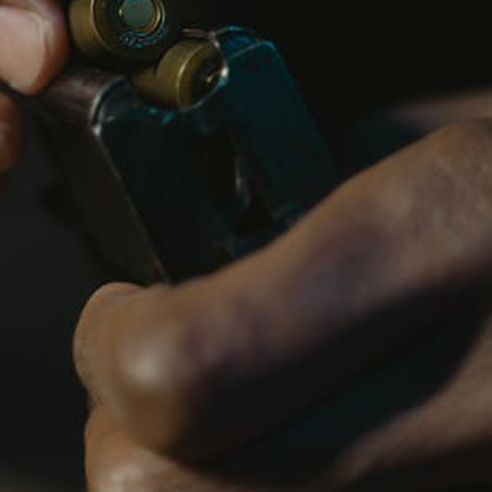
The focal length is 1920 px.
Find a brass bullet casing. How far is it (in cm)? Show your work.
Pixel: (125, 18)
Edges: (71, 34), (178, 2)
Span in pixels = √((178 − 71)² + (34 − 2)²) = 112 px
Actual span ≈ 1.1 cm
Depth = focal length × actual span / span in pixels = 1920 × 1.1 / 112 = 18.9 cm
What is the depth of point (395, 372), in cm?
16.4
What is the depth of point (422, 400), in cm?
16.4
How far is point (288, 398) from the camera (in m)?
0.159
